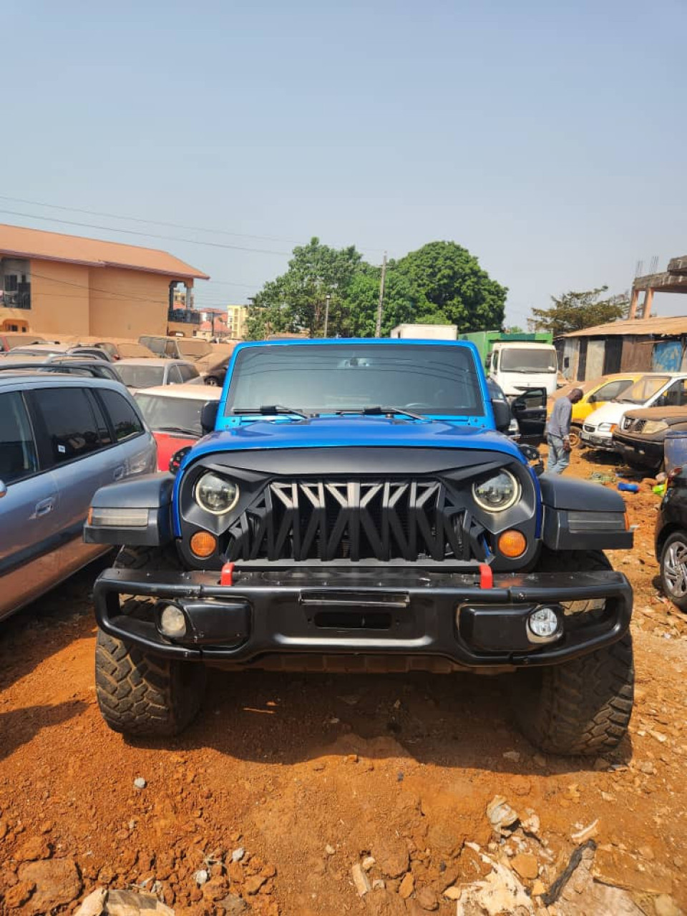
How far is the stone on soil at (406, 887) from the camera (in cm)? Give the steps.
Endpoints: (412, 872), (402, 898)
Actual size ≈ 9.6 cm
Size in the image = sqrt((412 - 402)^2 + (898 - 872)^2) = 28 px
Focal length ≈ 700 px
Distance = focal length * actual size / size in the image = 700 * 9.6 / 28 = 240.0 cm
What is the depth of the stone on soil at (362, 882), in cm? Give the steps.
Endpoints: (355, 863), (366, 895)
Actual size ≈ 12.1 cm
Size in the image = sqrt((366 - 355)^2 + (895 - 863)^2) = 34 px
Distance = focal length * actual size / size in the image = 700 * 12.1 / 34 = 249.1 cm
